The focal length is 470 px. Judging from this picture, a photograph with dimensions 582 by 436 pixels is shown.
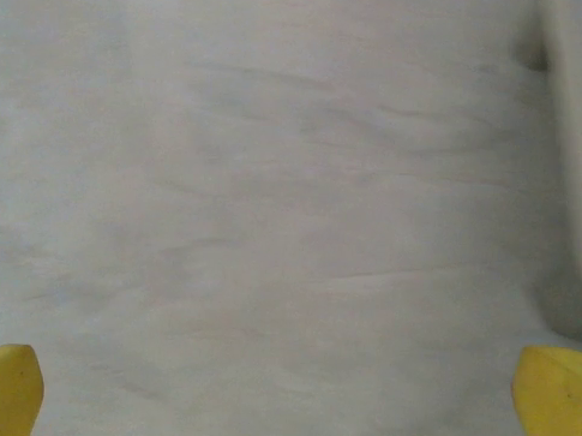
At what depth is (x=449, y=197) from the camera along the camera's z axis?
21.4 centimetres

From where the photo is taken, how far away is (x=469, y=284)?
0.191 meters

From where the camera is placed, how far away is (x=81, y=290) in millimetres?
179

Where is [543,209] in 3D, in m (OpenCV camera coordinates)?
(0.112, -0.004, 0.213)

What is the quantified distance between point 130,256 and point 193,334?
0.042 metres

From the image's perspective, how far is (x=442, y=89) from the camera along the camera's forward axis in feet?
0.829

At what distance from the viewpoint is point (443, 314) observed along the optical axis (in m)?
0.183

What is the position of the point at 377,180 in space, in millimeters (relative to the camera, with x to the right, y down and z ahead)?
(39, -17, 216)

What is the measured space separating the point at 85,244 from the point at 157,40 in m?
0.134

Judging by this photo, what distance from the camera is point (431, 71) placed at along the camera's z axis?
260mm

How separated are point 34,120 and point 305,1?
17.5 centimetres

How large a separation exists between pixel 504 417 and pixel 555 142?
140 millimetres

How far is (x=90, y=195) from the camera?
0.202 meters

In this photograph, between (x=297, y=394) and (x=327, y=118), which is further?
(x=327, y=118)

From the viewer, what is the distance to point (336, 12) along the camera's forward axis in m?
0.285

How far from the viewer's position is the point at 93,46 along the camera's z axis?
0.256 metres

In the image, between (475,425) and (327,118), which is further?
(327,118)

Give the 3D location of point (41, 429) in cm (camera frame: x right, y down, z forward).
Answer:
(-8.1, 6.9, 15.2)

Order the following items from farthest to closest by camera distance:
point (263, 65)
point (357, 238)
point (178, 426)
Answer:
point (263, 65) > point (357, 238) > point (178, 426)

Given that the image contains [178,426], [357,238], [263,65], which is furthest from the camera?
[263,65]

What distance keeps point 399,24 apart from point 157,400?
0.243 m

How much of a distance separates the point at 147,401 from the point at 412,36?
0.781ft
